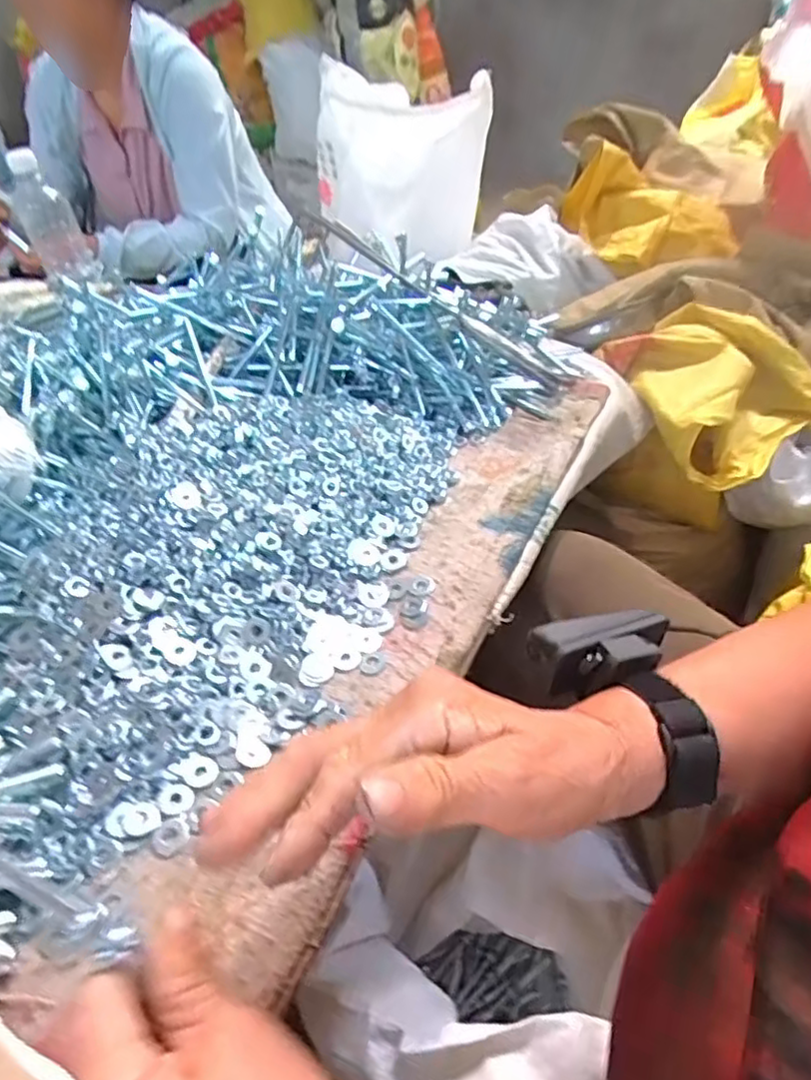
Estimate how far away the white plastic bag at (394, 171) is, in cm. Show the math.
Edges: (324, 56), (467, 247)
Real size ~ 44.5 cm
Size in the image = sqrt((467 - 324)**2 + (247 - 56)**2) = 239 px
Focal length ~ 660 px
Distance = focal length * real size / size in the image = 660 * 44.5 / 239 = 122.9 cm
